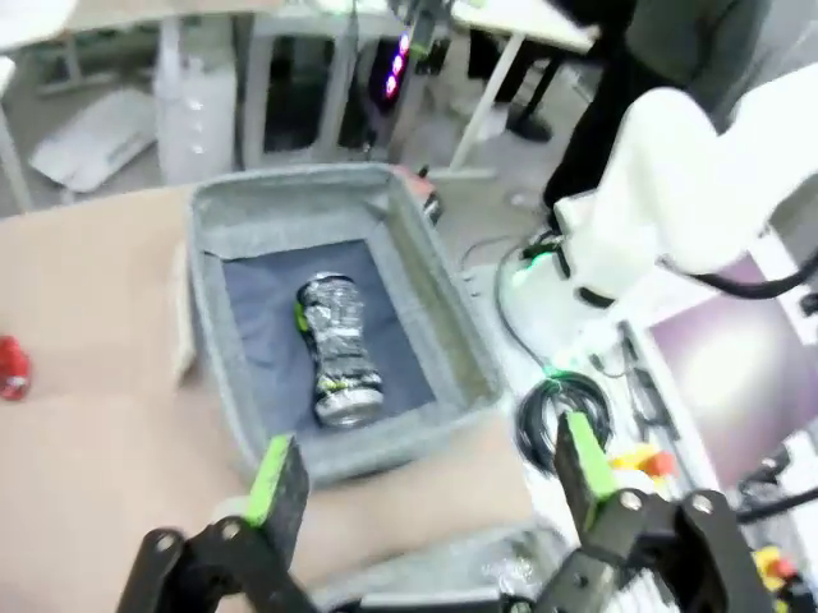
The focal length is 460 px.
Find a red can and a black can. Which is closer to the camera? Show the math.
Red can: at (10, 368), depth ≈ 30.2 cm
Black can: at (335, 349), depth ≈ 39.4 cm
Comparison: 30.2 < 39.4
Closer to the camera: red can
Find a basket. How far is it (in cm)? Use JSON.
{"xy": [435, 321], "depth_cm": 46.5}
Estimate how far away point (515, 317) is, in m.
0.67
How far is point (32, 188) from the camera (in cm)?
135.4
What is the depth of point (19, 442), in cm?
29.5
